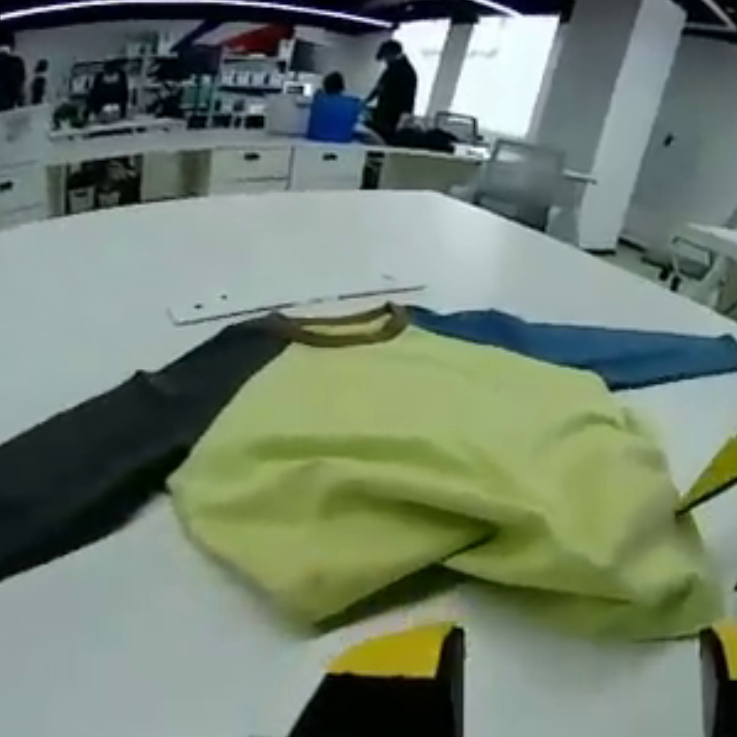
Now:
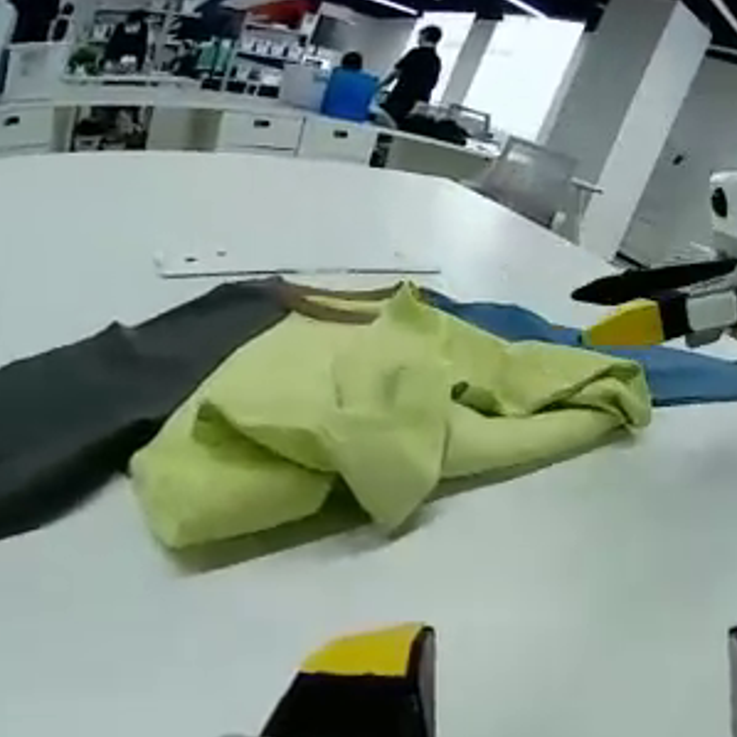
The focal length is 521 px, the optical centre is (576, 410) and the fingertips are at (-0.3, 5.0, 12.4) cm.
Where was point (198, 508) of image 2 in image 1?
[235, 534]
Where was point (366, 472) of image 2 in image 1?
[383, 485]
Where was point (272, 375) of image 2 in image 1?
[281, 401]
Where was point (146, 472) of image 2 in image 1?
[185, 498]
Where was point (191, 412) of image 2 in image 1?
[213, 442]
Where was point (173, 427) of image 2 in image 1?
[199, 457]
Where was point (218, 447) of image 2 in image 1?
[244, 474]
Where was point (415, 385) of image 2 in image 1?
[410, 398]
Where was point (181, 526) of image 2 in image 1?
[221, 552]
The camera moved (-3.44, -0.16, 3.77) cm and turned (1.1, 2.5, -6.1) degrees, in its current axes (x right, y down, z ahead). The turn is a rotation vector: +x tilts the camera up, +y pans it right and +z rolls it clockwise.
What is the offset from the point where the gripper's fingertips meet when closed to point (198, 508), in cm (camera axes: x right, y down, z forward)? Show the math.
Same point in image 1: (235, 534)
Lens distortion: too large to triangulate
Depth by eye ≈ 15.7 cm
Right of the camera ≈ -14.4 cm
Down from the camera ≈ 3.7 cm
Offset = (right, down, depth) − fingertips = (-14.4, 3.7, 15.7) − (-0.3, 5.0, 12.4) = (-14.1, -1.3, 3.3) cm
Between the fingers? no
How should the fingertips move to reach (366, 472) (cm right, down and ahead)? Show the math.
Same point in image 1: (383, 485)
Lens distortion: too large to triangulate
Depth by eye ≈ 19.7 cm
Right of the camera ≈ -8.5 cm
Down from the camera ≈ 2.5 cm
Offset = (right, down, depth) − fingertips = (-8.5, 2.5, 19.7) − (-0.3, 5.0, 12.4) = (-8.2, -2.5, 7.3) cm
Between the fingers? no
